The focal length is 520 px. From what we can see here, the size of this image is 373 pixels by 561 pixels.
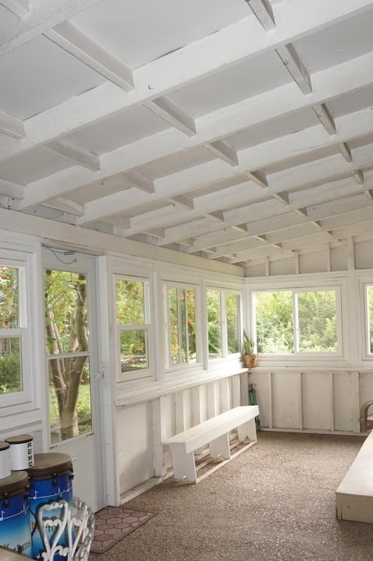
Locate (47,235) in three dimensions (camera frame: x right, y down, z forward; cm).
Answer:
(-102, -32, 385)

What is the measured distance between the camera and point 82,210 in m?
4.16

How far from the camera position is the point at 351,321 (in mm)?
7007

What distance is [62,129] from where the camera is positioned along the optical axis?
8.69ft

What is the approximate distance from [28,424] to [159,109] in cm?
222

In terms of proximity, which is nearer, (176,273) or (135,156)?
(135,156)

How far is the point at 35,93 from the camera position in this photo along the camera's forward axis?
2.53 meters

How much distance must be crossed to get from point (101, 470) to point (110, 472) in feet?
0.25

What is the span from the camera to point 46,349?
383cm

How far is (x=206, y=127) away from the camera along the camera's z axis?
3.05 meters

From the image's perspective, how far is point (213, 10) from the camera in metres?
2.15

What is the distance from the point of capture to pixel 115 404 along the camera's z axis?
14.7 feet

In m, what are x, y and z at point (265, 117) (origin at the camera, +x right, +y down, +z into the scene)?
(0.43, -0.87, 2.89)

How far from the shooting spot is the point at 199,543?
361cm

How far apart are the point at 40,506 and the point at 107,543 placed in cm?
201

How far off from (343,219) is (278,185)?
1.94m

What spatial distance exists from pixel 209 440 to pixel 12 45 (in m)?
4.30

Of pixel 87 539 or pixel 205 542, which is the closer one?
pixel 87 539

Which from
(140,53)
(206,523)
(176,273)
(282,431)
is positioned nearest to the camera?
(140,53)

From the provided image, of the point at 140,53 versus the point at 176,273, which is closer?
the point at 140,53

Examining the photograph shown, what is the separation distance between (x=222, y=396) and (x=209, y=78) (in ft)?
16.0

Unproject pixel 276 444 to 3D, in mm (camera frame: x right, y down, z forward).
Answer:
(1141, 2072, 6463)

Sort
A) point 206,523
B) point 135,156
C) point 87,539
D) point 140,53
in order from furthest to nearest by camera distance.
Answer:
point 206,523 → point 135,156 → point 140,53 → point 87,539
